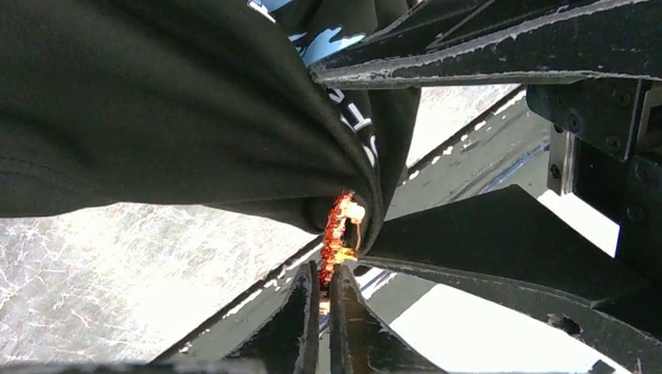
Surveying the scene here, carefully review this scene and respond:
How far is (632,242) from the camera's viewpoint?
0.485 ft

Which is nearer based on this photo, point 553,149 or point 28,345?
point 553,149

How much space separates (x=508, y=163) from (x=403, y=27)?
283 millimetres

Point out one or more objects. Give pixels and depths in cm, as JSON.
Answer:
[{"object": "brooch", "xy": [339, 231], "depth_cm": 14.6}]

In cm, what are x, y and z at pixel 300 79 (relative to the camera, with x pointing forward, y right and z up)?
(15.1, -0.9, 3.3)

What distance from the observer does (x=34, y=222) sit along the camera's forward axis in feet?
0.746

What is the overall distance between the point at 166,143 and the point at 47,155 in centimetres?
5.2

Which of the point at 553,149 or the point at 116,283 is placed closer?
the point at 553,149

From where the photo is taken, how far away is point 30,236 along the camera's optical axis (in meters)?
0.229

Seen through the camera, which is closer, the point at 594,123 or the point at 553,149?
the point at 594,123

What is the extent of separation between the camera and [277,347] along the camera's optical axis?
0.079 m

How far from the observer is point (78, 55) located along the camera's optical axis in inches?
6.76

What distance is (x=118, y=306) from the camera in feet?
0.877

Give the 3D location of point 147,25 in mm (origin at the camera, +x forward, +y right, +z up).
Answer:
(163, -61, 54)

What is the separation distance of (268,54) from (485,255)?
0.098 m

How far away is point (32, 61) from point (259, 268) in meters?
0.176

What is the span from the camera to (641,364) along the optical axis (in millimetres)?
136

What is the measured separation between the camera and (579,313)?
0.144 m
